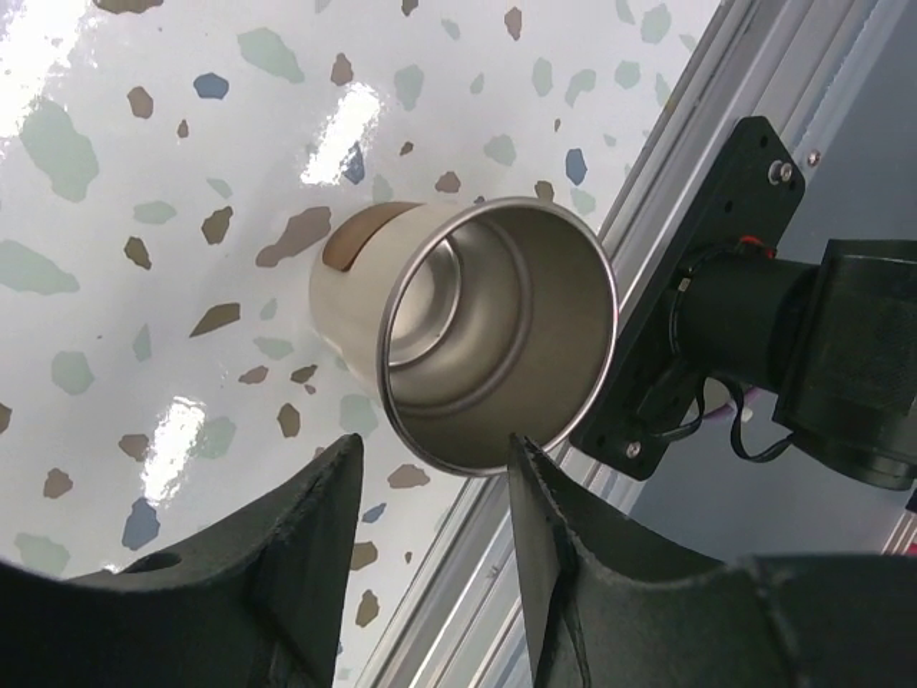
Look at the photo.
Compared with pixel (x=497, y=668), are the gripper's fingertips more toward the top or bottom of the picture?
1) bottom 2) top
2
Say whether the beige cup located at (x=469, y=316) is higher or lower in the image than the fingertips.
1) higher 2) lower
1
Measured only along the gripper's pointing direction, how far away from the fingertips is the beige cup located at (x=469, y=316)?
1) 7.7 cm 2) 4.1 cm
1
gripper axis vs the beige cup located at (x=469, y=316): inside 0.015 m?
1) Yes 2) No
2
